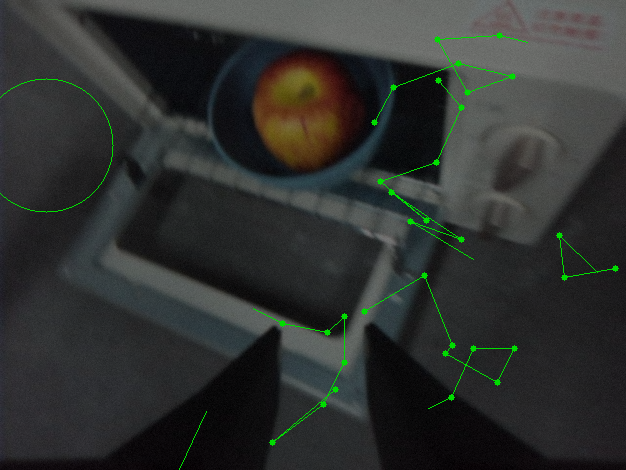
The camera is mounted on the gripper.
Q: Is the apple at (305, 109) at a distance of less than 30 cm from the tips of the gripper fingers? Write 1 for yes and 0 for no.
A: 1
